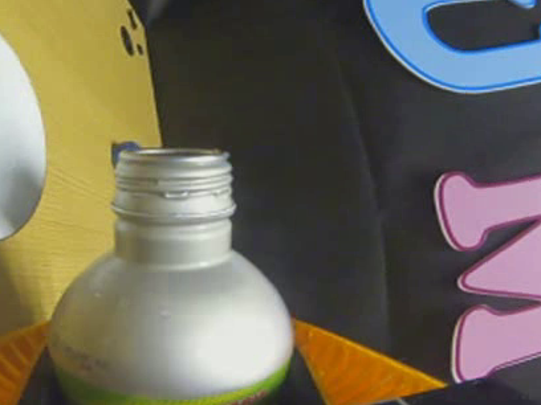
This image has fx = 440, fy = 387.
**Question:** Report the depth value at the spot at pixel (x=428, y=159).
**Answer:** The z-distance from the camera to the spot at pixel (x=428, y=159) is 0.503m.

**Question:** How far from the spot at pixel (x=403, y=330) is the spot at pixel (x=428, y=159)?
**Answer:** The direct distance between the spot at pixel (x=428, y=159) and the spot at pixel (x=403, y=330) works out to 0.241m.

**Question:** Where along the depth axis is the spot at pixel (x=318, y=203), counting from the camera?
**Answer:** The camera depth at the spot at pixel (x=318, y=203) is 0.528m.

